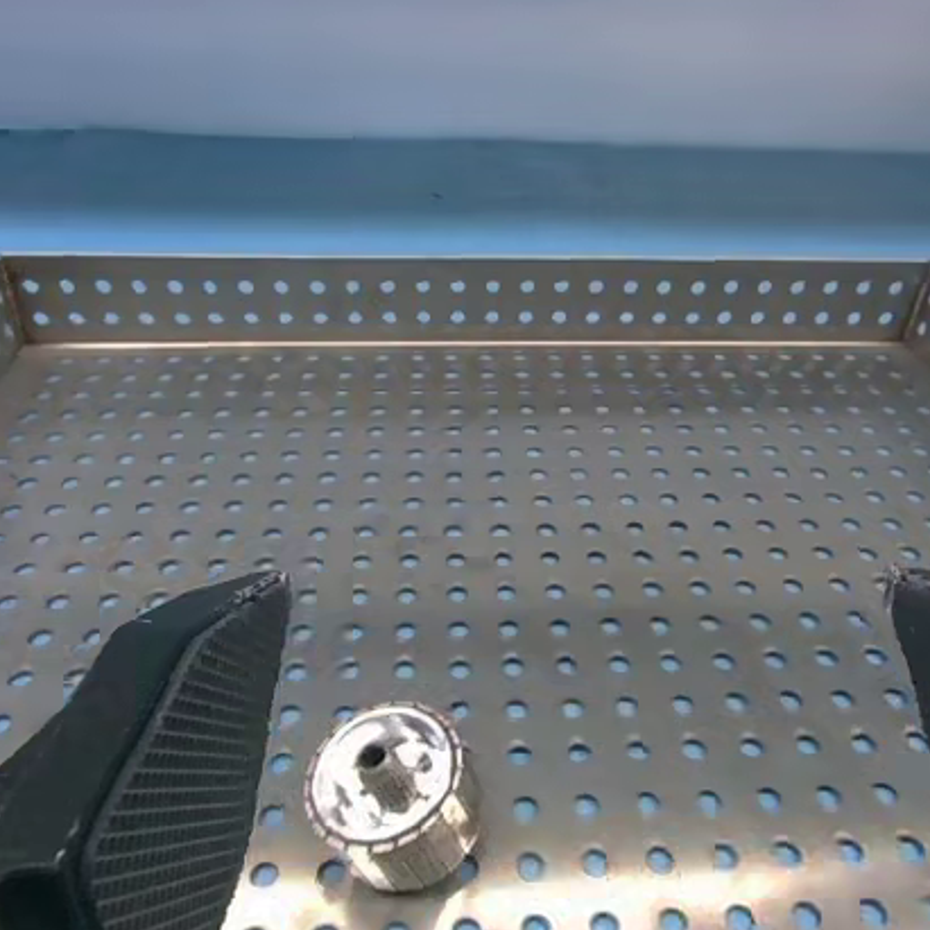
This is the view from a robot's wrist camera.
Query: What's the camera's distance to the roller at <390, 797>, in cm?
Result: It's roughly 19.0 centimetres from the lens.
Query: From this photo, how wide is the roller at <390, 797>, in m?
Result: 0.034 metres
